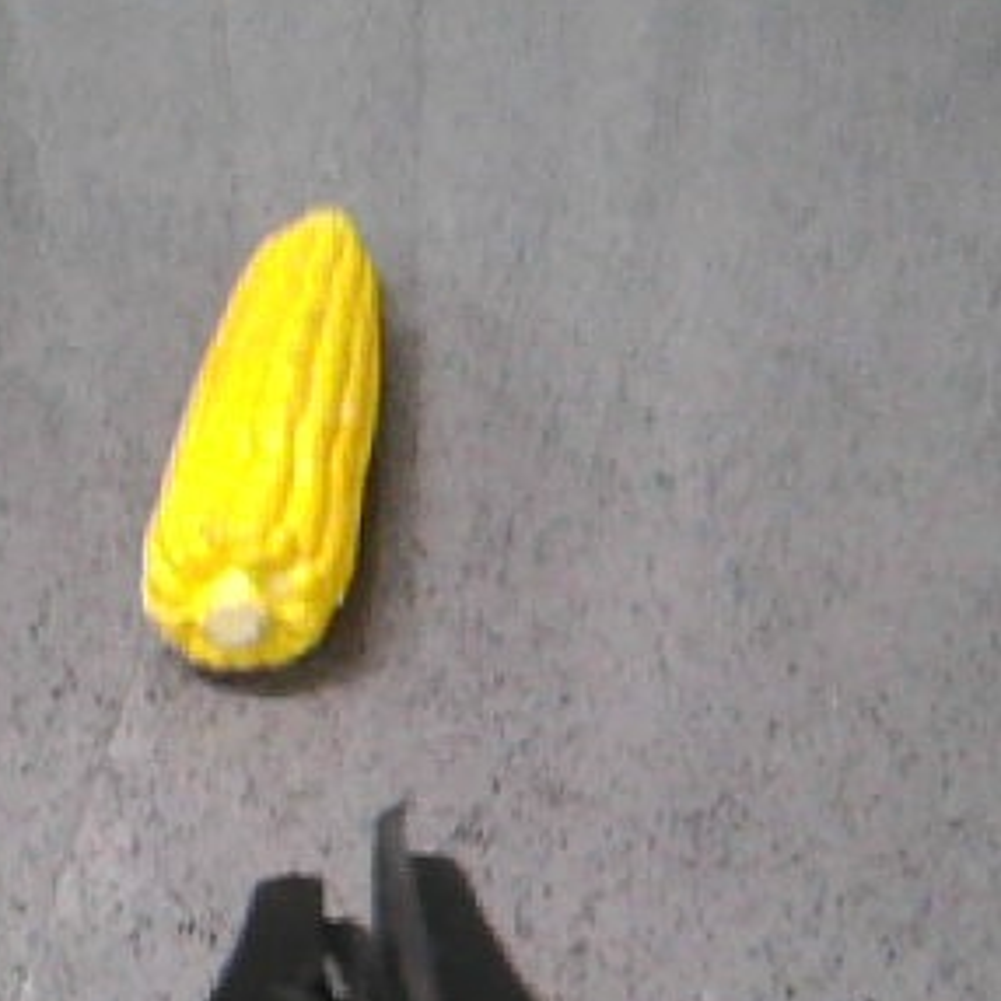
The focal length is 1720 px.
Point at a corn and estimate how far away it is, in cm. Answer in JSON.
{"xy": [253, 526], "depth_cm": 37.9}
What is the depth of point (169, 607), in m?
0.39
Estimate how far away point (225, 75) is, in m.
0.65
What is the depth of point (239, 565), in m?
0.38
